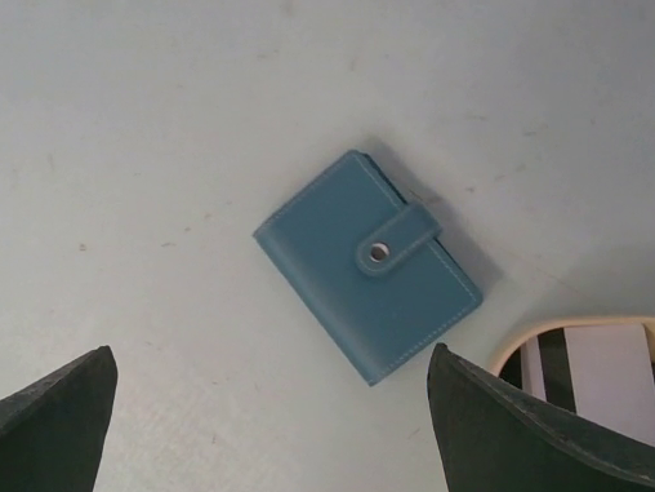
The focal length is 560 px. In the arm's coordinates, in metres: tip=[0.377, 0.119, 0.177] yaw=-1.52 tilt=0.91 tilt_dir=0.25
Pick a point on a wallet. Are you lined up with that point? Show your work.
Wallet: pixel (348, 239)
Spot straight below the gripper: (338, 328)
Error right in the image ~ 0.005 m
Error up in the image ~ 0.046 m
Image right, in the arm's axes = (cos(yaw), sin(yaw)) = (cos(-1.52), sin(-1.52)) = (0.051, -0.999)
Image up, in the arm's axes = (-sin(yaw), cos(yaw)) = (0.999, 0.051)
Move = error right * image right + error up * image up = 0.005 * (0.051, -0.999) + 0.046 * (0.999, 0.051) = (0.046, -0.003) m
New position = tip + move = (0.377, 0.119) + (0.046, -0.003) = (0.423, 0.116) m
Length of the move = sqrt(0.046**2 + (-0.003)**2) = 0.046 m
Lined up (within 0.02 m)? 0.046 >= 0.02, so no
